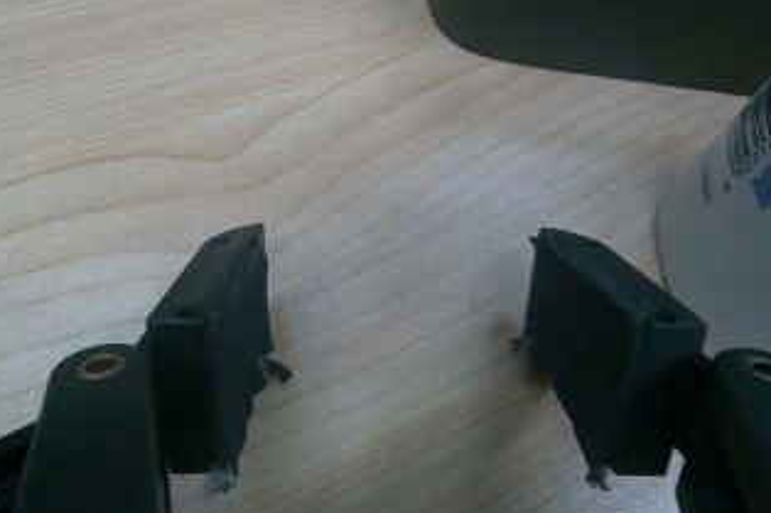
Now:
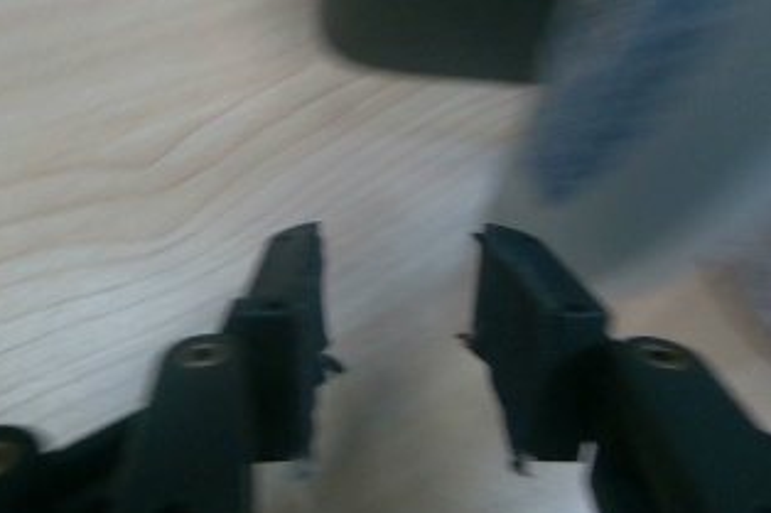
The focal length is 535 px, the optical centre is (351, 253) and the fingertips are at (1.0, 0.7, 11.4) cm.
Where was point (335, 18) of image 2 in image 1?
out of view
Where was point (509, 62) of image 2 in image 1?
[654, 60]
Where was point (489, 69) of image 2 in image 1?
[631, 69]
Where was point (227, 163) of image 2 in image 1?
[327, 156]
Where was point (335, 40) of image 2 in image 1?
[438, 22]
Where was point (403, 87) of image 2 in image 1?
[536, 79]
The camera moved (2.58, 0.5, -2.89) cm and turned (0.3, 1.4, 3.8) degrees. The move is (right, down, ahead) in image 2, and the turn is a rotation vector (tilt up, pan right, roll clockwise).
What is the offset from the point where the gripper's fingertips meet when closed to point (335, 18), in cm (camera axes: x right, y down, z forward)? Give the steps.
In image 1: out of view, so can't triangulate
Depth by eye ≈ 16.5 cm
Right of the camera = (x - centre x) × depth / focal length = (335 - 351) × 16.5 / 535 = -0.5 cm
Down from the camera = (y - centre y) × depth / focal length = (18 - 253) × 16.5 / 535 = -7.2 cm
Offset = (right, down, depth) - fingertips = (-0.5, -7.2, 16.5) - (1.0, 0.7, 11.4) = (-1.5, -7.9, 5.1) cm
If I closed now, would that point be between the fingertips? no
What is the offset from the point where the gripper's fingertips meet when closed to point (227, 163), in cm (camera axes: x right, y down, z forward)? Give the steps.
In image 1: (327, 156)
Lens distortion: small
Without the rotation = (327, 156) rotated by (-0.3, -1.4, -3.8) degrees = (308, 161)
Parallax in x = 308 - 227 = 81 px
Pixels from centre = 308 - 351 = -43 px
Depth = (focal length × move right - pixels from centre × move ahead) / parallax = (535 × 2.58 - (-43) × (-2.89)) / 81 = (1380.3 - 124.27) / 81 = 1256.03 / 81 = 15.5 cm
Right of the camera = (x - centre x) × depth / focal length = (227 - 351) × 15.5 / 535 = -3.6 cm
Down from the camera = (y - centre y) × depth / focal length = (163 - 253) × 15.5 / 535 = -2.6 cm
Offset = (right, down, depth) - fingertips = (-3.6, -2.6, 15.5) - (1.0, 0.7, 11.4) = (-4.6, -3.3, 4.1) cm
If I closed now, would that point be between the fingertips? no
